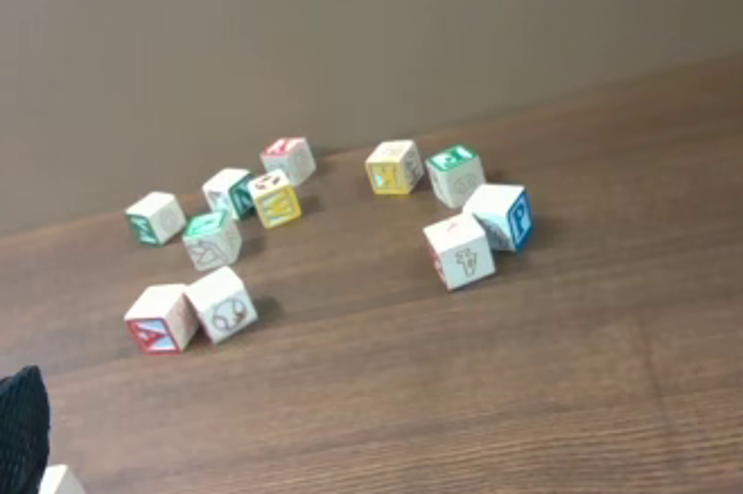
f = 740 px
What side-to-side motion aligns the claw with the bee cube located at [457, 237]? right: 30 millimetres
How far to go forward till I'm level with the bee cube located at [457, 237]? 293 millimetres
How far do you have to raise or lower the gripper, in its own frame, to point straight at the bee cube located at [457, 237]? down: 153 millimetres
